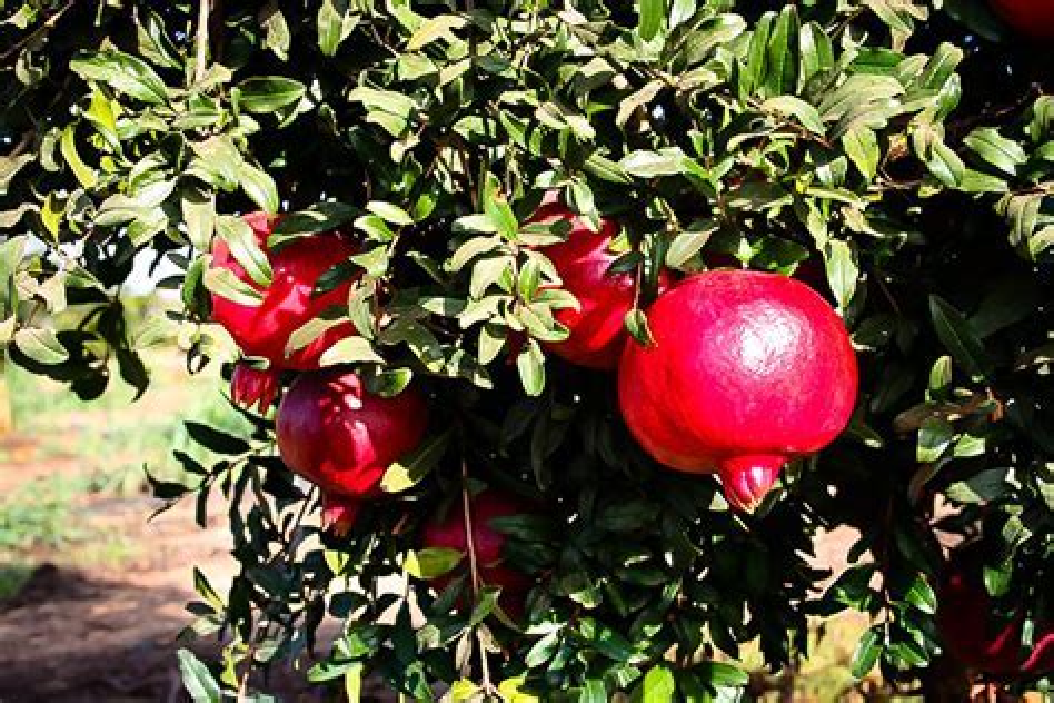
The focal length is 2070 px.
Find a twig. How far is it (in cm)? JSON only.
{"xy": [474, 570], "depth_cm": 101.4}
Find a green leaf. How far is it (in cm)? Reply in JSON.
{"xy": [121, 74], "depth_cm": 87.6}
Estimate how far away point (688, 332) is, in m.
0.845
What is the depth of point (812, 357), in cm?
84.3
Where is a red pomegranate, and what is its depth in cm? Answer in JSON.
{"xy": [739, 379], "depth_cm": 83.6}
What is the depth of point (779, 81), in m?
0.863
